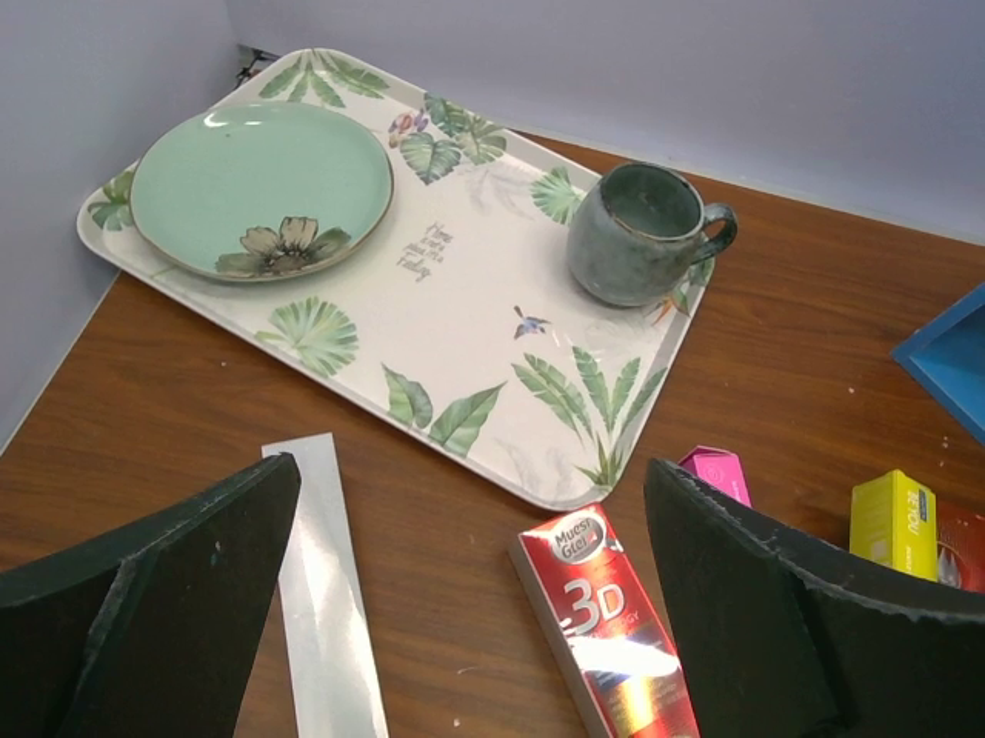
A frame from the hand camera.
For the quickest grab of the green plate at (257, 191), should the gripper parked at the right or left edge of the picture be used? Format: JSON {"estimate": "left"}
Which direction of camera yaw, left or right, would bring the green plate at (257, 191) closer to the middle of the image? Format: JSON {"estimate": "left"}
